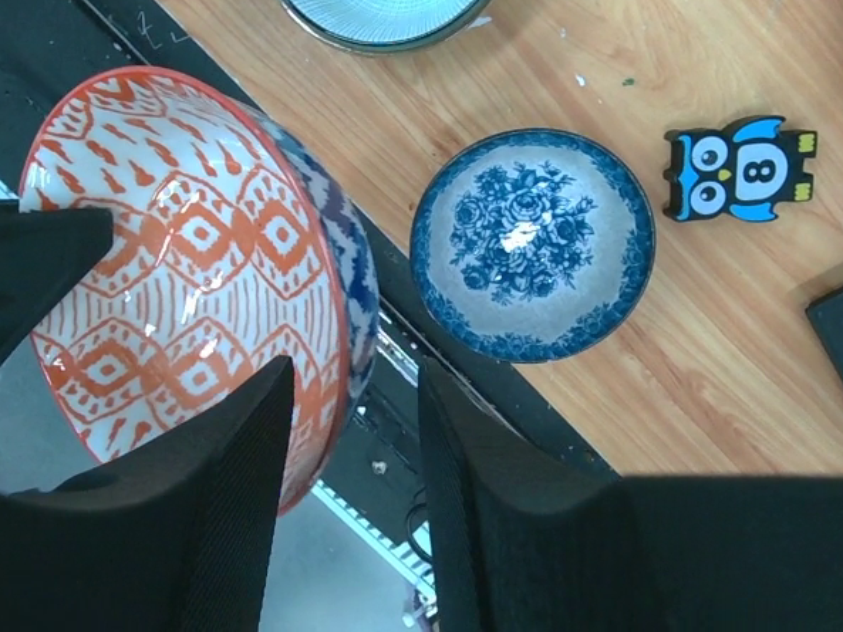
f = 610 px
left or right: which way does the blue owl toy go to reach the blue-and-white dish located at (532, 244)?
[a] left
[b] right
a
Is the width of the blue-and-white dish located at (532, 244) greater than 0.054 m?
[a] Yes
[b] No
a
